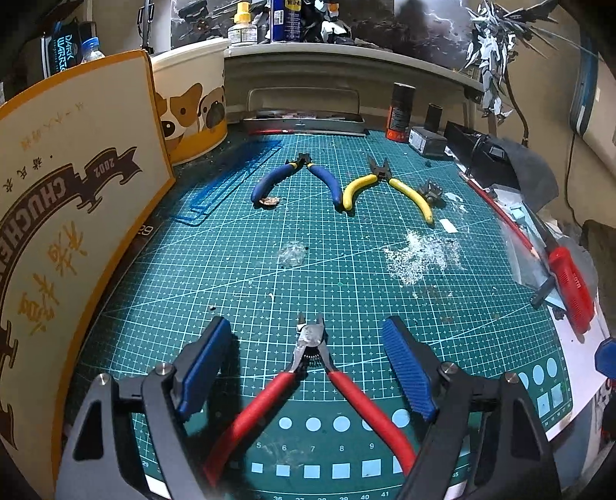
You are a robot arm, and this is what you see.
Q: Compute the depth of the surface at <334, 169> in camera coordinates. I need it in metres.
A: 0.241 metres
Q: From the camera, how far is the surface at <455, 160>? I need it in metres.
A: 0.298 metres
Q: Would you say the surface at <226, 231> lies more than 0.3 metres from where the camera is? Answer yes or no.
A: no
Q: Please tell me the depth of the surface at <507, 304> as seen from the camera. I need it in metres.
A: 0.133 metres
